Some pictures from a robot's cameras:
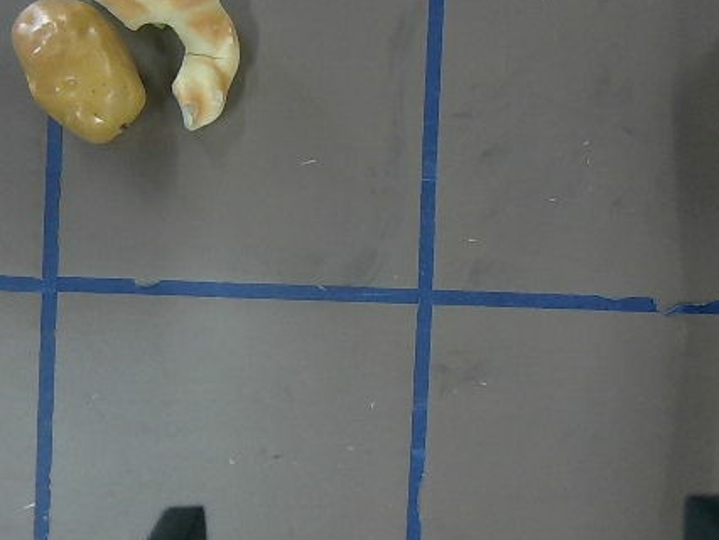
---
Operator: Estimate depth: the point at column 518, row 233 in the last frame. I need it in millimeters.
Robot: about 508mm
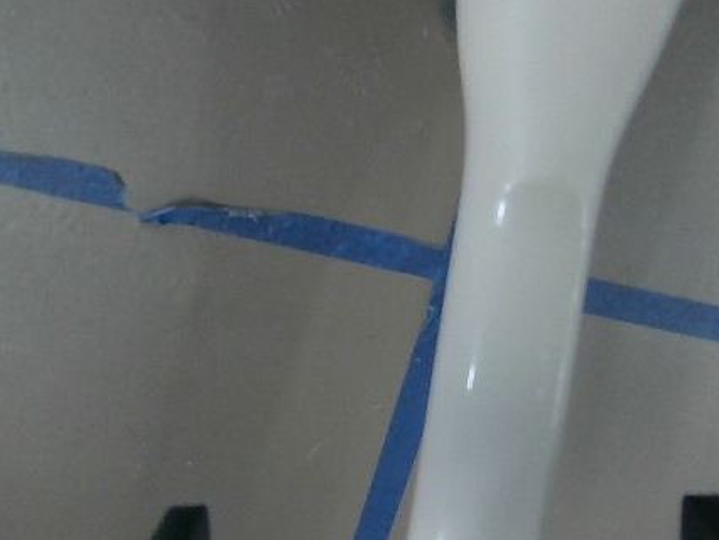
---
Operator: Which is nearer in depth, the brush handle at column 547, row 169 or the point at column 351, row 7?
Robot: the brush handle at column 547, row 169
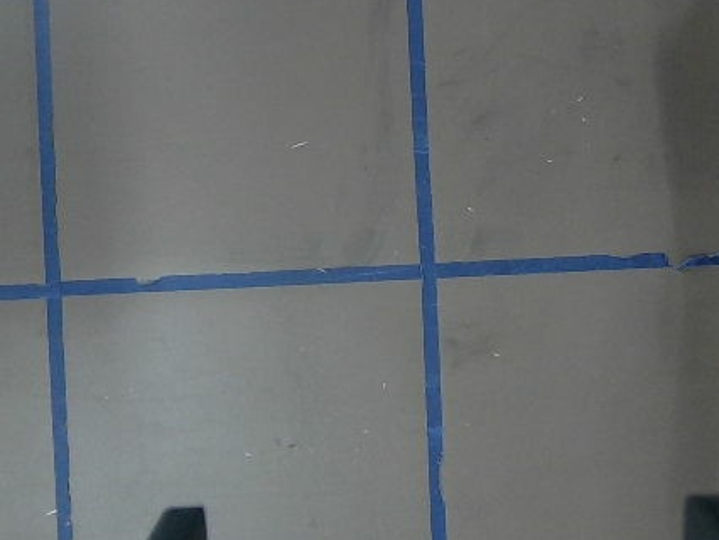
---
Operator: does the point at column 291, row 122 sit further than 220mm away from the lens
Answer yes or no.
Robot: yes
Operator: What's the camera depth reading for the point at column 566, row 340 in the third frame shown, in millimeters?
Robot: about 499mm
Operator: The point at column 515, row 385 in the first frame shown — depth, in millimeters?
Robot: about 516mm
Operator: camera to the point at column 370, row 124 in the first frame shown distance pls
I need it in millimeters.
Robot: about 504mm
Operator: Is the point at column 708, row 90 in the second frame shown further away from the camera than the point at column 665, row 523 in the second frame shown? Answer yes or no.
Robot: no
